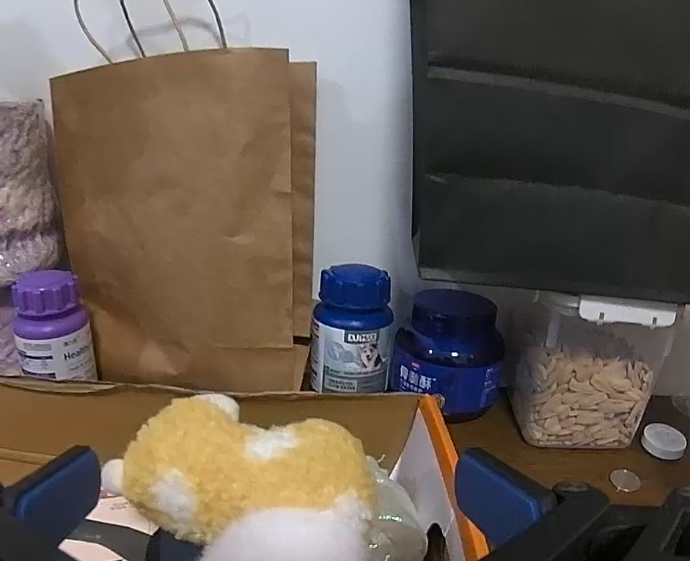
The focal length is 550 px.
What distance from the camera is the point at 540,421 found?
1.209ft

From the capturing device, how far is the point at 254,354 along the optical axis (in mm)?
398

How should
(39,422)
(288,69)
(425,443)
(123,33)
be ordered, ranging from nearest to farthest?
(425,443)
(39,422)
(288,69)
(123,33)

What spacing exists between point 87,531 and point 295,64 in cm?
33.5

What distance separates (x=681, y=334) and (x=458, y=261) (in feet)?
0.926

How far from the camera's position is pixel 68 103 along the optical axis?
381 mm

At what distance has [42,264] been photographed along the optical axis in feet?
1.303

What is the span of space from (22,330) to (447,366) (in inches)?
12.51

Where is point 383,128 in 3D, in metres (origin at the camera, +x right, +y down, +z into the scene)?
(0.032, -0.120, 0.421)

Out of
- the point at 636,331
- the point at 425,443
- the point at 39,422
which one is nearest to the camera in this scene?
the point at 425,443

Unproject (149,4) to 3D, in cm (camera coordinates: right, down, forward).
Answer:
(-15.7, -23.8, 39.9)

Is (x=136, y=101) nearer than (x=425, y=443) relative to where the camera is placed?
No

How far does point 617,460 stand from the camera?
358mm

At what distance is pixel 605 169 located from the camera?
0.996ft

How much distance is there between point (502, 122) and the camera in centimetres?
30.5

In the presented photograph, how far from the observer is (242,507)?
0.172 metres

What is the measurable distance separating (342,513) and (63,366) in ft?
0.951

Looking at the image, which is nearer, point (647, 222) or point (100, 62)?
point (647, 222)

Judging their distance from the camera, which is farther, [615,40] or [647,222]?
[647,222]

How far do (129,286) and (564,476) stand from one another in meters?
0.352

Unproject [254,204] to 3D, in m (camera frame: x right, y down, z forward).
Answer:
(-0.062, -0.053, 0.375)

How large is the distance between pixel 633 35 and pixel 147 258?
0.370 m

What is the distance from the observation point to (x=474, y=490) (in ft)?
0.399
